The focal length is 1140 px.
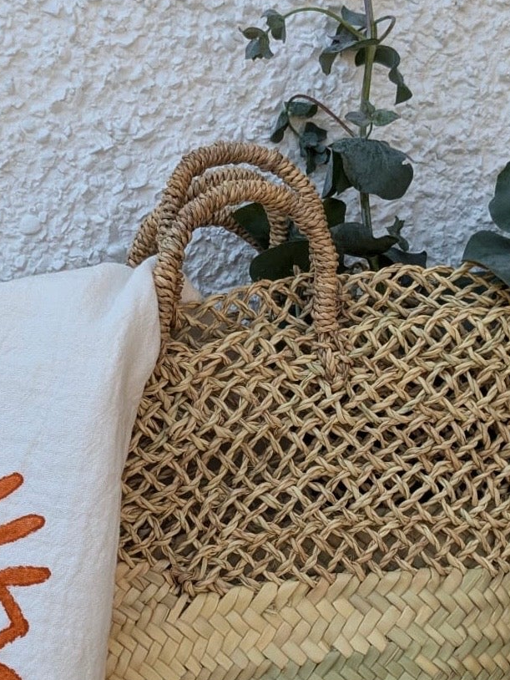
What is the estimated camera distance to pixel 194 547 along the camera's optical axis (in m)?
0.61

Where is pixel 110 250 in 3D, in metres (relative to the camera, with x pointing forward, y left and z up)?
(0.75, 0.10, 0.06)

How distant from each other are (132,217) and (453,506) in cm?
28

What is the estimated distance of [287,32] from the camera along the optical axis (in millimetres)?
762

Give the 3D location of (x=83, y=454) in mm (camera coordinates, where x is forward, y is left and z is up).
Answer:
(547, 84, -56)

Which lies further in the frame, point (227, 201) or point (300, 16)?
point (300, 16)

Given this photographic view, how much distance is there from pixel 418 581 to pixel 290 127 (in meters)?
0.31

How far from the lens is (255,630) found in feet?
1.98

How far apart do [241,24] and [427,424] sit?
11.8 inches

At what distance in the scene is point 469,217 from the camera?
791mm

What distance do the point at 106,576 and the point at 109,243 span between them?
0.27 metres

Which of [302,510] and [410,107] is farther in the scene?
[410,107]

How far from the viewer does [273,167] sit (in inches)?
25.5

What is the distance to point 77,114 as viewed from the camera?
0.74 metres

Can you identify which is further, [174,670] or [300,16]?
[300,16]

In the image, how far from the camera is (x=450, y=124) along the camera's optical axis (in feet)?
2.59

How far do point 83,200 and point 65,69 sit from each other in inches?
3.4

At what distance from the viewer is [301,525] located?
0.61 metres

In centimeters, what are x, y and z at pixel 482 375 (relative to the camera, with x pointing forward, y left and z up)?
(64, -12, -2)

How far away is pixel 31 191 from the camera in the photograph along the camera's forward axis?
28.9 inches

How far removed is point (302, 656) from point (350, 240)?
0.81ft
